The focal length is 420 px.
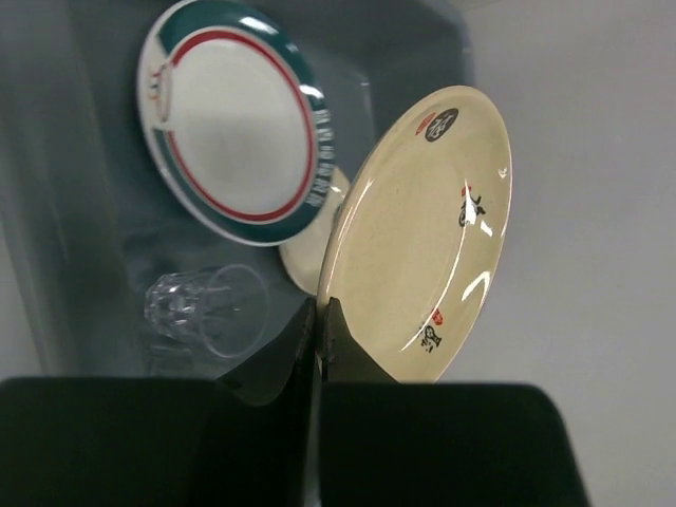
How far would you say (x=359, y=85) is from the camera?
54.3cm

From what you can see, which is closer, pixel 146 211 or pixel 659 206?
pixel 146 211

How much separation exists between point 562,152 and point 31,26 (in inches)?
21.32

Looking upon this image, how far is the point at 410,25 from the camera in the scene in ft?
1.44

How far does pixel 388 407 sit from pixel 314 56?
48.4 centimetres

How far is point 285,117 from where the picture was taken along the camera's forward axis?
15.59 inches

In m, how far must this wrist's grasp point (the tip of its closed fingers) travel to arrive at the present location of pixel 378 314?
0.06

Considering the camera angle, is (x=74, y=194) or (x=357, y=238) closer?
(x=357, y=238)

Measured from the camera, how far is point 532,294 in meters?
0.59

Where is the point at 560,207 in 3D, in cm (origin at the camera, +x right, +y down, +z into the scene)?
(29.1, -6.5, 53.9)

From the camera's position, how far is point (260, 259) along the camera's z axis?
15.65 inches

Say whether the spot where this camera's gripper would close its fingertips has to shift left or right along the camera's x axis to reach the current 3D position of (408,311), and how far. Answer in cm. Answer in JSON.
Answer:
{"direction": "right", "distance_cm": 4.3}

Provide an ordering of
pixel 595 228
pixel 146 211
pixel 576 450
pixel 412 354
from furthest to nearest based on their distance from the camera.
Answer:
pixel 576 450
pixel 595 228
pixel 146 211
pixel 412 354

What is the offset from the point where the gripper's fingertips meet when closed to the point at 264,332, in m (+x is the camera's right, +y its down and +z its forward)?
(-0.065, 0.056, 0.251)

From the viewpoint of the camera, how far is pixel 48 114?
24.7 cm

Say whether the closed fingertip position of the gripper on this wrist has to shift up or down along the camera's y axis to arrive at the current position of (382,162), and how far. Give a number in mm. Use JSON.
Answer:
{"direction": "up", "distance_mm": 53}

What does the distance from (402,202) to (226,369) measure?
9.64 inches

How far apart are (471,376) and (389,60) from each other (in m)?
0.49

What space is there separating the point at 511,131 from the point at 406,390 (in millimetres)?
586

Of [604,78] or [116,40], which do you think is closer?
[116,40]

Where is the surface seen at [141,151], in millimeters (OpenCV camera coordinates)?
(-142, -76, 296)

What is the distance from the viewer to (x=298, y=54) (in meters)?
0.39

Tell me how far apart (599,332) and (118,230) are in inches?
23.02

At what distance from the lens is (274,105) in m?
0.38

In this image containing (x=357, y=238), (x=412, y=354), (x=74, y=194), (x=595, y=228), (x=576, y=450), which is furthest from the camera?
(x=576, y=450)

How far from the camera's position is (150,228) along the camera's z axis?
0.30m

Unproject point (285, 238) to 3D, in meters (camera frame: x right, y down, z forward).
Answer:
(-0.046, -0.017, 0.365)
